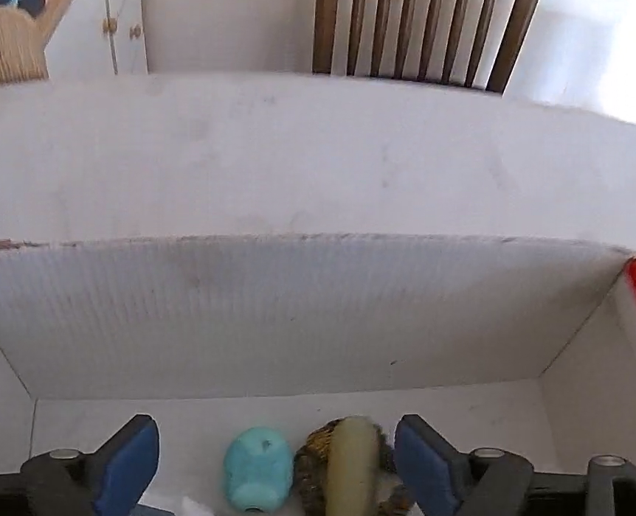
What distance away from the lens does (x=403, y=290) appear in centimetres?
21.5

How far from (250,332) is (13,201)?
220 millimetres

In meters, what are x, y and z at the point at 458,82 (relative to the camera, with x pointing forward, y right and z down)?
(1.115, 0.302, -0.375)

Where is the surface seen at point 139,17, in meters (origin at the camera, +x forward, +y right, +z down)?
(0.920, -0.323, -0.453)

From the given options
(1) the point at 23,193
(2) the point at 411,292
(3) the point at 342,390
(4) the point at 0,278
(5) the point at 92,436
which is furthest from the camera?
(1) the point at 23,193

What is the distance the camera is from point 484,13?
3.264 ft

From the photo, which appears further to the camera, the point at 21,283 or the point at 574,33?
the point at 574,33

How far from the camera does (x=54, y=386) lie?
23.6 centimetres

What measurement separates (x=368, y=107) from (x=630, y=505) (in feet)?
1.284

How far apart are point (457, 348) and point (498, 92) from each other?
1.004 meters

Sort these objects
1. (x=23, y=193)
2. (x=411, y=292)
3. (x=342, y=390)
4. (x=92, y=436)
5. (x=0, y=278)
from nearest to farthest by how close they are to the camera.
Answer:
(x=0, y=278) < (x=411, y=292) < (x=92, y=436) < (x=342, y=390) < (x=23, y=193)

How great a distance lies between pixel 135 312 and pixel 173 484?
0.086 meters

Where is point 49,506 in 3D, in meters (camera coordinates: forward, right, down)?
(0.072, -0.041, 0.038)

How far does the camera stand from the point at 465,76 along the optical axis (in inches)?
43.48

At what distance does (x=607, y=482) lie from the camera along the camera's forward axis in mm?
82

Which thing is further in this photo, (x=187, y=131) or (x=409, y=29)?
(x=409, y=29)

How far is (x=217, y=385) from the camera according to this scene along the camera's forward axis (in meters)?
0.251

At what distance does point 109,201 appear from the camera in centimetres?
34.0

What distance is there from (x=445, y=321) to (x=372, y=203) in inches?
5.76

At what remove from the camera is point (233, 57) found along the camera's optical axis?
3.593 feet

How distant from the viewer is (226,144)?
1.272 ft

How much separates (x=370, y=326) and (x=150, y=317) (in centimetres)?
9.0

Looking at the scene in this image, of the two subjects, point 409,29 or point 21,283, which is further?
point 409,29
